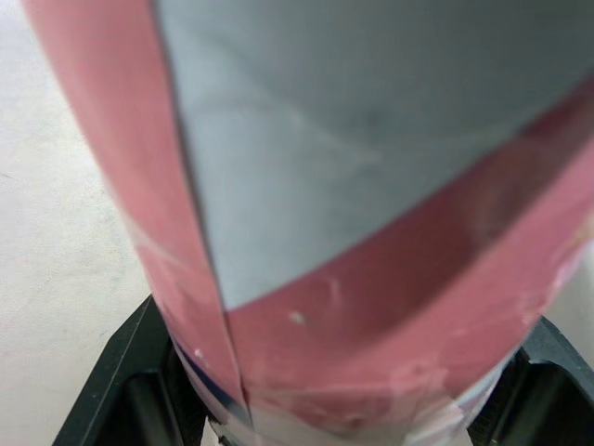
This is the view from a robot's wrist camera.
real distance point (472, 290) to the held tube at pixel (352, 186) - 2.6 centimetres
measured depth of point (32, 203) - 11.4 centimetres
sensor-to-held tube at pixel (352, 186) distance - 4.8 centimetres
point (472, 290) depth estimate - 5.6 centimetres
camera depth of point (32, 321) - 10.2 centimetres
